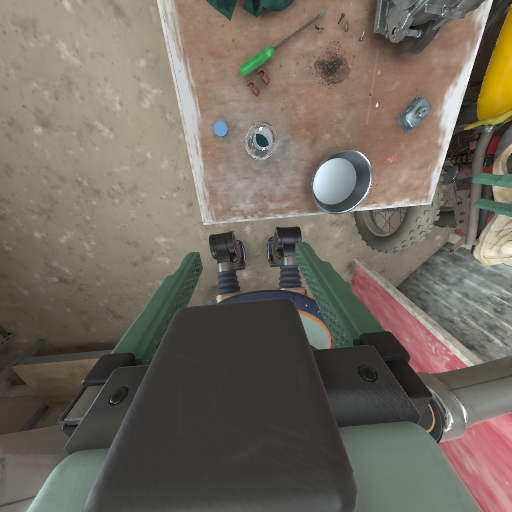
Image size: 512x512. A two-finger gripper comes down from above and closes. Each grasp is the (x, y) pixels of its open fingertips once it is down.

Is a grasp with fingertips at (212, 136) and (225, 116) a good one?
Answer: Yes

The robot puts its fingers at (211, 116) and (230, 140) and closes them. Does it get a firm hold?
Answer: Yes

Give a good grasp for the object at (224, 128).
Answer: [[213, 138], [229, 119]]

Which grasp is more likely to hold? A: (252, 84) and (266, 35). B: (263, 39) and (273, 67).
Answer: B

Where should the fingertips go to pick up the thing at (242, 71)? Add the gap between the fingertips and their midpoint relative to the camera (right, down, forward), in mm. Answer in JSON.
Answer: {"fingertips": [[278, 35], [283, 52]], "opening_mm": 29, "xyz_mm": [53, -450, 416]}

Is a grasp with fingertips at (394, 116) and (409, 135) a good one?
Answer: No

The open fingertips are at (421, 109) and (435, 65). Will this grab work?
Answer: No

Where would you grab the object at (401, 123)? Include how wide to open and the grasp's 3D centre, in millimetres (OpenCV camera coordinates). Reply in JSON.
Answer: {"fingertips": [[408, 102], [421, 123]], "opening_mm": 64, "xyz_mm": [383, -344, 471]}

